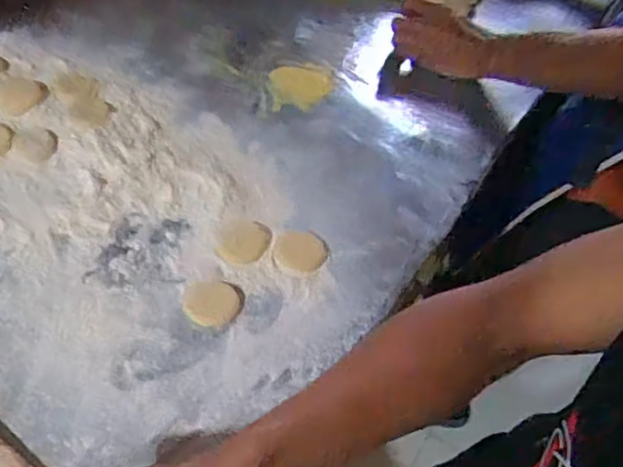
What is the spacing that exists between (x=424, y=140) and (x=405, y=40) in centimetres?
16.1

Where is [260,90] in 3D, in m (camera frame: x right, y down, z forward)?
(-0.062, -0.169, 0.686)

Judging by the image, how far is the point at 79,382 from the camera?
0.452 m

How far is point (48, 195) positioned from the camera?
556mm

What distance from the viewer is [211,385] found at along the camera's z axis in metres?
0.461

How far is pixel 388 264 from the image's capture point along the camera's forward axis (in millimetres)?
568

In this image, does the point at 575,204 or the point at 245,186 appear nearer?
the point at 245,186

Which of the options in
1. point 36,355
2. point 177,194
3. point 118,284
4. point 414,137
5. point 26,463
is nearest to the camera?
point 26,463

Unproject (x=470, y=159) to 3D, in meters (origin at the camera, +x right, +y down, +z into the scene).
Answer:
(0.172, -0.081, 0.664)

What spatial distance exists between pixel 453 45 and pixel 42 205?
50.4cm

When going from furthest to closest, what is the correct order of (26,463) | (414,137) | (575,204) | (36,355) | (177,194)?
(575,204) > (414,137) > (177,194) > (36,355) > (26,463)

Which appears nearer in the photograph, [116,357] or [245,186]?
[116,357]

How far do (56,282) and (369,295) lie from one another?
28.6cm

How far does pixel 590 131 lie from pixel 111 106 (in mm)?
554

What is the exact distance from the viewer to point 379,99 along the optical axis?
28.98 inches

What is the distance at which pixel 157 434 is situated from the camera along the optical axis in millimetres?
435

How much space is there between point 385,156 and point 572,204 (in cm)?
27.9

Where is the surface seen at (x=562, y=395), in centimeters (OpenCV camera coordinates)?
(20.0, 13.1, 49.3)

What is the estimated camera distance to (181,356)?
1.564ft

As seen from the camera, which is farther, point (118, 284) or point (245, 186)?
point (245, 186)

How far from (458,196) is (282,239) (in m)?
0.199

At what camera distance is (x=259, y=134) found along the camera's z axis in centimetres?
64.8

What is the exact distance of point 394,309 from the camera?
0.543 m
